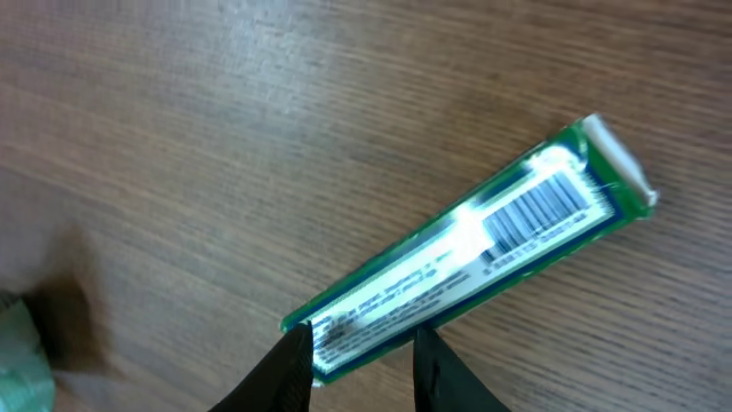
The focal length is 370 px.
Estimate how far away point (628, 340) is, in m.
0.109
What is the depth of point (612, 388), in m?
0.113
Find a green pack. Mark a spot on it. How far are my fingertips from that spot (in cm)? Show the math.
Where the fingertips would meet: pixel (361, 341), depth ≈ 9.5 cm
Green pack: pixel (469, 247), depth ≈ 8.4 cm
Forward = object depth - fingertip depth = 8.4 - 9.5 = -1.1 cm
Right of the fingertips ≈ 2.4 cm
Down from the fingertips ≈ -2.5 cm
Straight-line distance = √(forward² + right² + down²) = √((-1.1)² + 2.4² + (-2.5)²) = 3.6 cm
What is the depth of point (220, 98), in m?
0.135
